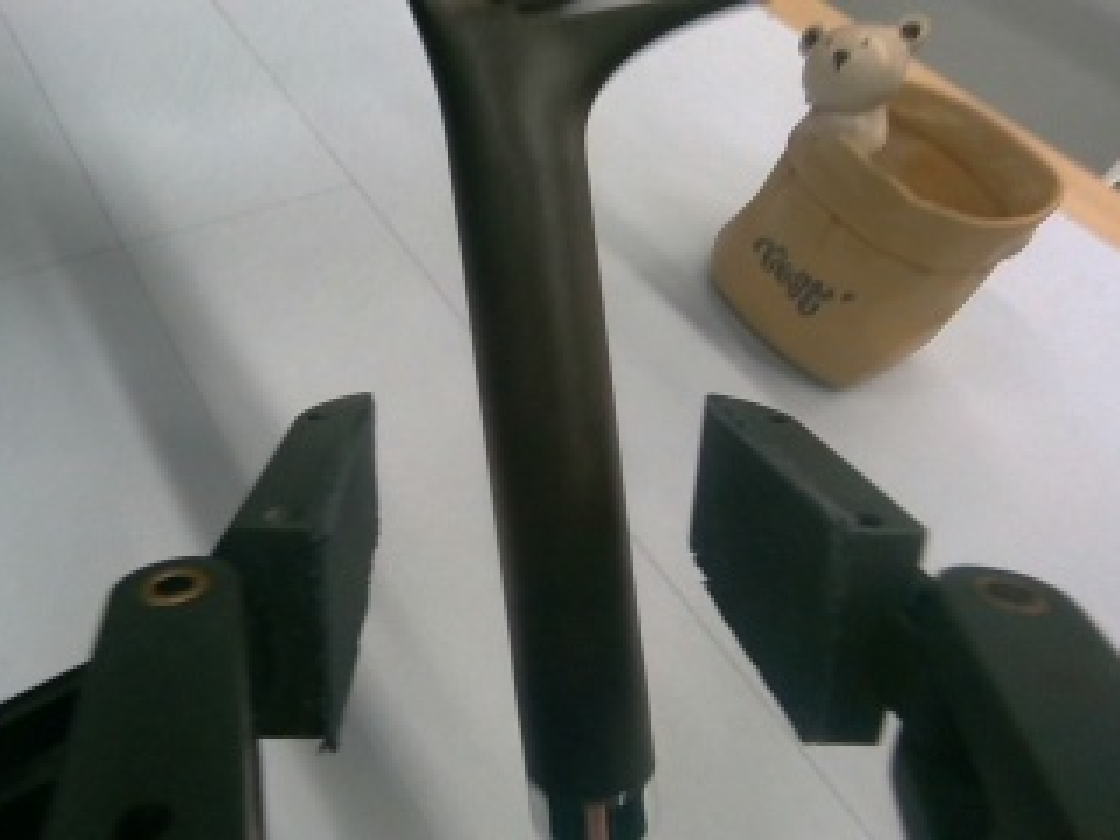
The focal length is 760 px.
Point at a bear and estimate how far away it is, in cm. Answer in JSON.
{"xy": [859, 54], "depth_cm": 21.3}
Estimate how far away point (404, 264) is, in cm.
28.4
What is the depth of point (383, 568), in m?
0.211
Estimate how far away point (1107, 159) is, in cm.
136.6
